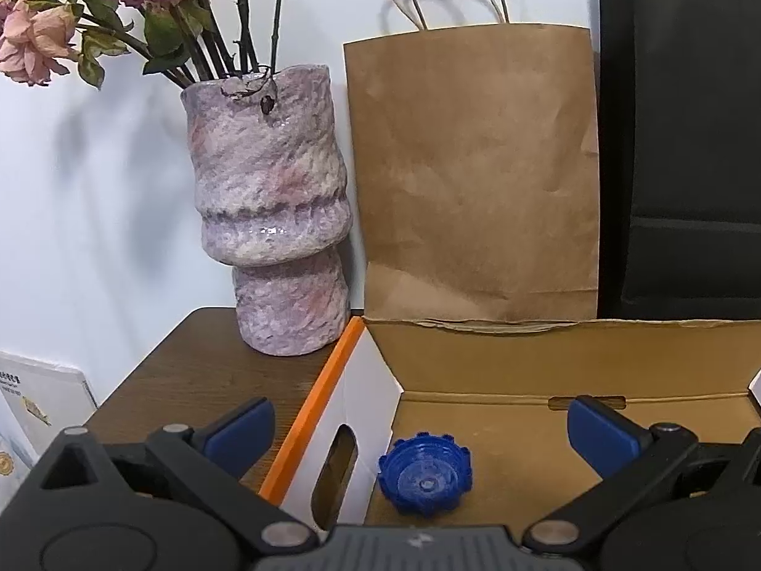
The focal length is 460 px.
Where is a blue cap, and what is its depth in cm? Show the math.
Position in the image: (425, 475)
Edge pixels: (378, 473), (473, 477)
Span in pixels = sqrt((473 - 378)^2 + (477 - 473)^2) = 95 px
Real span ≈ 5.3 cm
Depth = focal length * real span / span in pixels = 460 * 5.3 / 95 = 25.7 cm
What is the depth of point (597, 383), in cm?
30.8
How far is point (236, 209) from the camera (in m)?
0.318
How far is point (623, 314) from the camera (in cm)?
33.3
